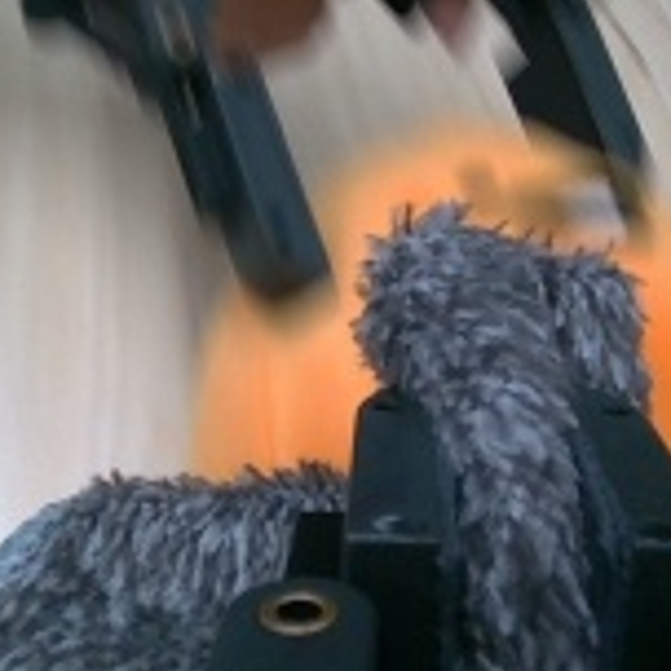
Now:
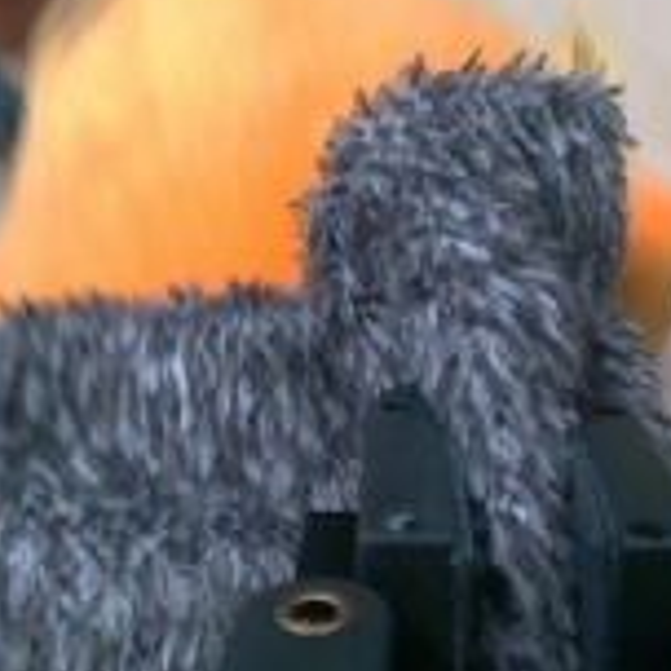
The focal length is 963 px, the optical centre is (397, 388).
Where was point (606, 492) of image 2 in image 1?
on the gripper
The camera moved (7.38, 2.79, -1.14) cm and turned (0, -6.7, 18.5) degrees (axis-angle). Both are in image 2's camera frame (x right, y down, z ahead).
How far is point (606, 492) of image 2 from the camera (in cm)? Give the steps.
In image 1: it moves with the camera, so can't triangulate
Depth ~ 8.0 cm
